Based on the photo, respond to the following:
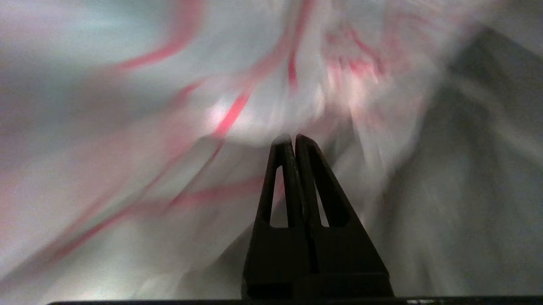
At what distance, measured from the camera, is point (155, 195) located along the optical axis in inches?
4.90

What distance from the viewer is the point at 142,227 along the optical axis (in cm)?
12.2

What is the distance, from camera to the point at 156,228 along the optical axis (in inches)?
4.86

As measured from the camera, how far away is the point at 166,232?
125 mm

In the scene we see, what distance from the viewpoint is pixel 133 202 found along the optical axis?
122 millimetres

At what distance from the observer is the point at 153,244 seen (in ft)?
0.405
